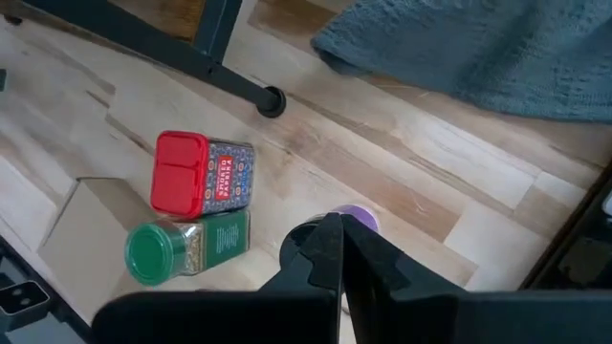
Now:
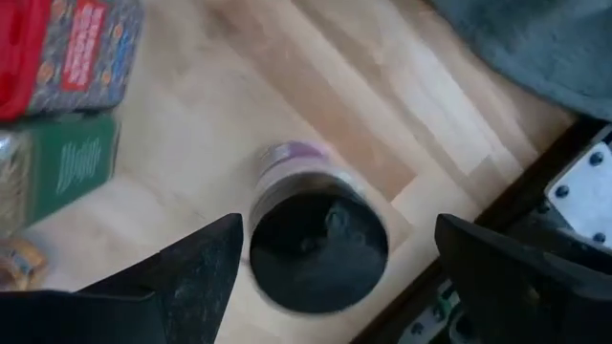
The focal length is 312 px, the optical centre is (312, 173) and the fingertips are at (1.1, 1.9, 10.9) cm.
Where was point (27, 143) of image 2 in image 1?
[201, 228]
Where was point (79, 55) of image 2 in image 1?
[222, 183]
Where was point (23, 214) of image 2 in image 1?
[202, 262]
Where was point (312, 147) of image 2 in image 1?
[364, 208]
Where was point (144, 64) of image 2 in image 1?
[258, 179]
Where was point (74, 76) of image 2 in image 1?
[221, 193]
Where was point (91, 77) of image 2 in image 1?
[230, 192]
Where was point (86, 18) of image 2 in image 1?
[223, 166]
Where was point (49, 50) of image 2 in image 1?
[208, 184]
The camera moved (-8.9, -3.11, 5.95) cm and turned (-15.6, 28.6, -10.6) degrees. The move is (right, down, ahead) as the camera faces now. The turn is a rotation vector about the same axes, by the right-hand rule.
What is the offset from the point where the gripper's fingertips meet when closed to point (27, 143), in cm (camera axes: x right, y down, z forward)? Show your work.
Match in image 1: (201, 228)
Lens distortion: small
With the camera's turn undone = (201, 228) rotated by (15.6, -28.6, 10.6) degrees = (-40, 97)
Disparity in x = -40 - 27 = -67 px
Pixels from centre = -40 - 312 = -352 px
Depth = (focal length · move right - pixels from centre · move ahead) / disparity = (312 · (-8.9) - (-352) · 5.95) / (-67) = (-2776.8 - (-2094.4)) / (-67) = -682.4 / (-67) = 10.2 cm
Right of the camera = (x - centre x) · depth / focal length = (27 - 312) · 10.2 / 312 = -9.3 cm
Down from the camera = (y - centre y) · depth / focal length = (143 - 173) · 10.2 / 312 = -1.0 cm
Offset = (right, down, depth) - fingertips = (-9.3, -1.0, 10.2) - (1.1, 1.9, 10.9) = (-10.4, -2.9, -0.7) cm
If I closed now, would that point be between the fingertips? no
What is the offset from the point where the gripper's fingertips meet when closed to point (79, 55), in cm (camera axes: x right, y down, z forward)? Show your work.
Match in image 1: (222, 183)
Lens distortion: small
With the camera's turn undone = (222, 183) rotated by (15.6, -28.6, 10.6) degrees = (2, 40)
Disparity in x = 2 - 79 = -77 px
Pixels from centre = 2 - 312 = -310 px
Depth = (focal length · move right - pixels from centre · move ahead) / disparity = (312 · (-8.9) - (-310) · 5.95) / (-77) = (-2776.8 - (-1844.5)) / (-77) = -932.3 / (-77) = 12.1 cm
Right of the camera = (x - centre x) · depth / focal length = (79 - 312) · 12.1 / 312 = -9.0 cm
Down from the camera = (y - centre y) · depth / focal length = (55 - 173) · 12.1 / 312 = -4.6 cm
Offset = (right, down, depth) - fingertips = (-9.0, -4.6, 12.1) - (1.1, 1.9, 10.9) = (-10.1, -6.5, 1.2) cm
If I closed now, would that point be between the fingertips? no
